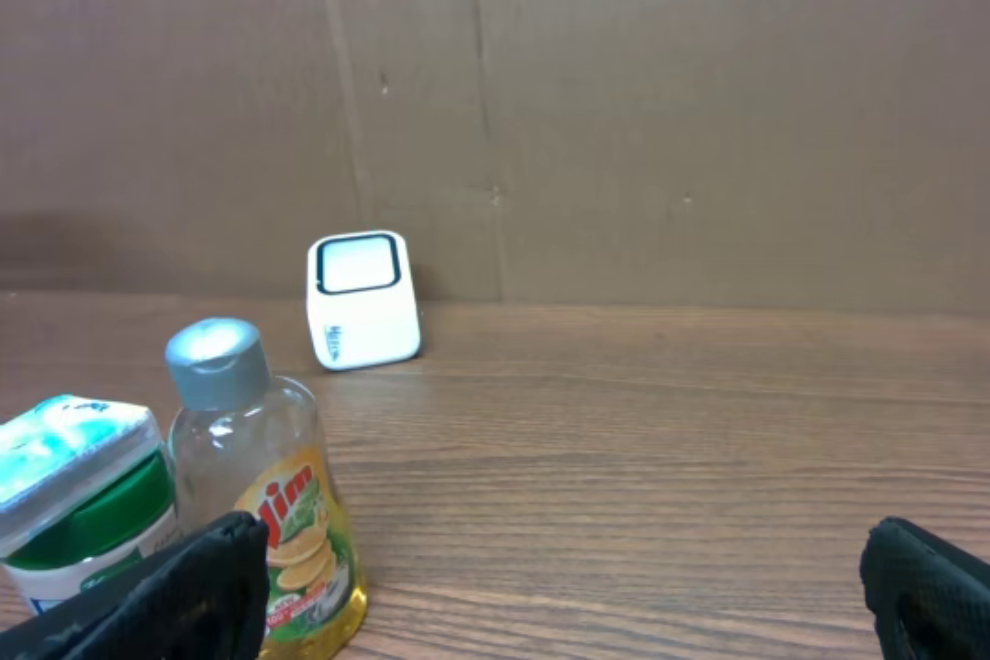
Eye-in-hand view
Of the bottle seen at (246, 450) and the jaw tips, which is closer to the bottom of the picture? the jaw tips
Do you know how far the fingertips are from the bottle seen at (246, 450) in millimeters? 184 millimetres
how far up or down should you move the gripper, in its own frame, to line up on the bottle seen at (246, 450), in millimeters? down by 65 millimetres
